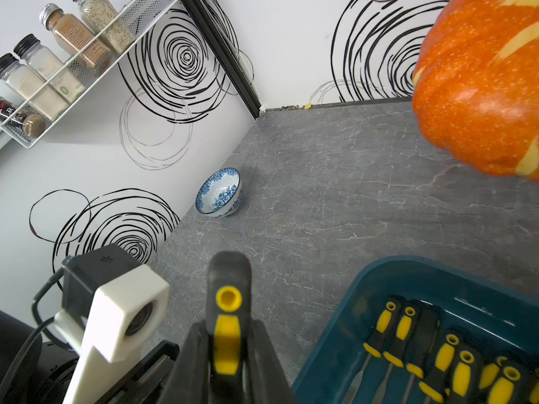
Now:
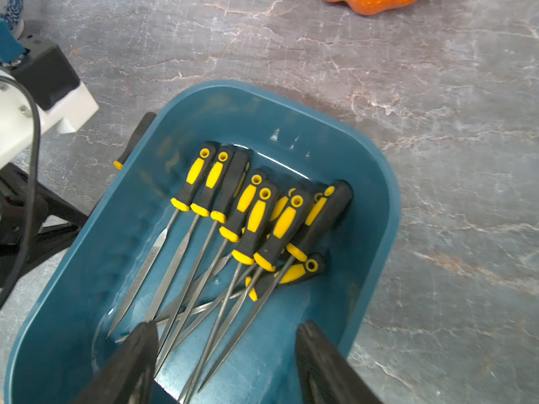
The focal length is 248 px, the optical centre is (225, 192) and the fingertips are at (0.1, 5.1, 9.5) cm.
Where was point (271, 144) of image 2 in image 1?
[461, 304]
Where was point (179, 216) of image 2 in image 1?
[372, 360]
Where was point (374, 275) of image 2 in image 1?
out of view
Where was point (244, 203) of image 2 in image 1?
[443, 362]
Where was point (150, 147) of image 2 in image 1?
[348, 307]
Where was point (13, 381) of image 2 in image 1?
out of view
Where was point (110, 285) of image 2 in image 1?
out of view
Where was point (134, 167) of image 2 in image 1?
[337, 323]
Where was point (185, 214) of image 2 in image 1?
[378, 360]
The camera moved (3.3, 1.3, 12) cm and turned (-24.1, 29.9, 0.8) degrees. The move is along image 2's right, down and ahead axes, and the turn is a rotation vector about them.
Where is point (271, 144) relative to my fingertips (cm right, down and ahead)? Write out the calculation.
Same point in image 1: (461, 304)
Lens distortion: small, but non-square pixels can throw off triangulation
Depth ~ 20.8 cm
Right of the camera ~ 3.9 cm
Down from the camera ~ -3.8 cm
From the fingertips = (right, down, depth) - fingertips = (3.9, -3.8, 20.8) - (0.1, 5.1, 9.5) = (3.8, -8.9, 11.3) cm
Between the fingers? no
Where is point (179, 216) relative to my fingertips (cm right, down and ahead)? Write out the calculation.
Same point in image 1: (372, 360)
Lens distortion: small
With the camera's turn undone = (372, 360) rotated by (24.1, -29.9, -0.8) degrees = (219, 222)
Disparity in x = 219 - 179 = 40 px
Pixels from centre = 219 - 225 = -6 px
Depth = (focal length * move right - pixels from centre * move ahead) / disparity = (248 * 3.3 - (-6) * 12) / 40 = (818.4 - (-72)) / 40 = 890.4 / 40 = 22.3 cm
Right of the camera ~ -4.1 cm
Down from the camera ~ 1.9 cm
From the fingertips = (right, down, depth) - fingertips = (-4.1, 1.9, 22.3) - (0.1, 5.1, 9.5) = (-4.2, -3.2, 12.8) cm
Between the fingers? no
